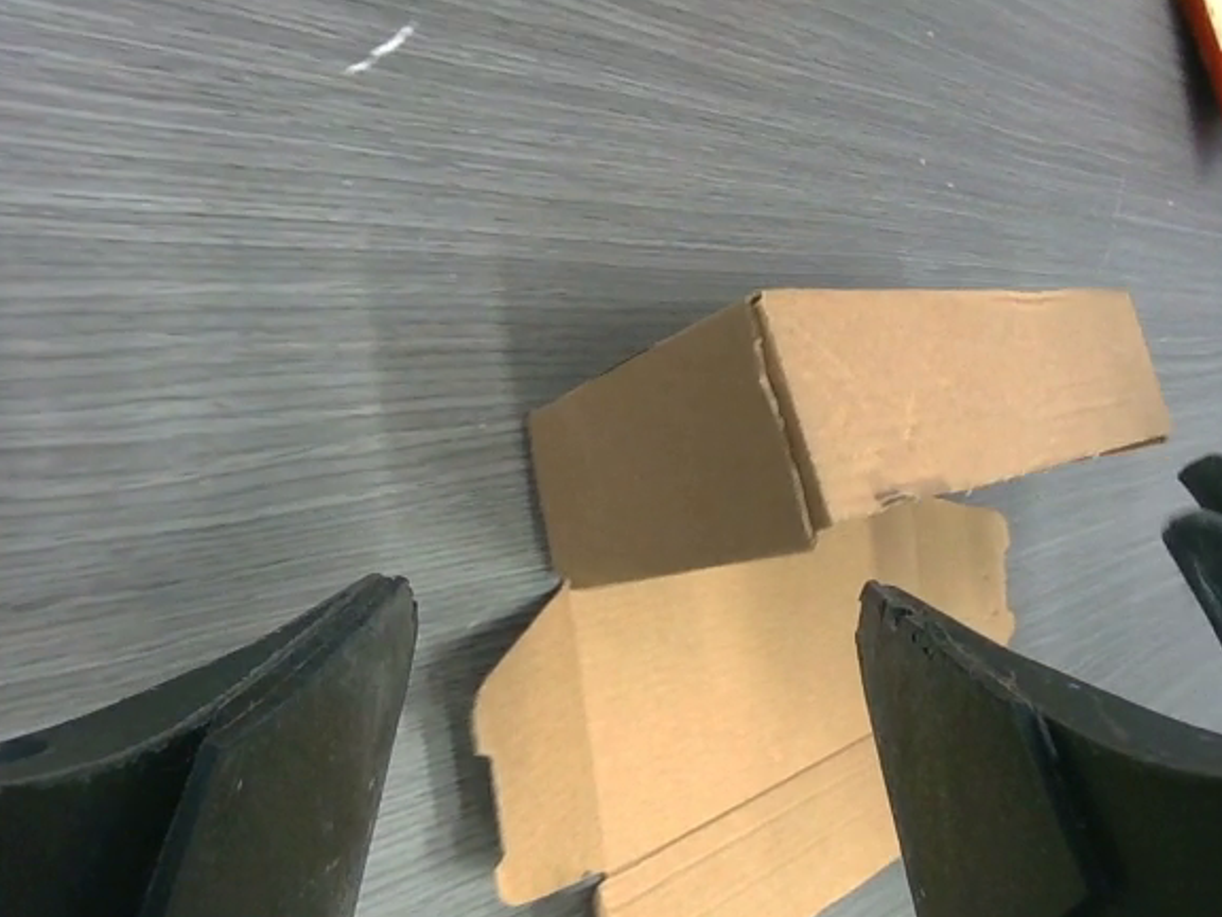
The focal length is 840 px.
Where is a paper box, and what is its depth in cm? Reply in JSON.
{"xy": [673, 733], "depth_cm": 26.4}
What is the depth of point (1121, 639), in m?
0.473
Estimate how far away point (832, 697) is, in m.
0.313
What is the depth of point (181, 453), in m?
0.179
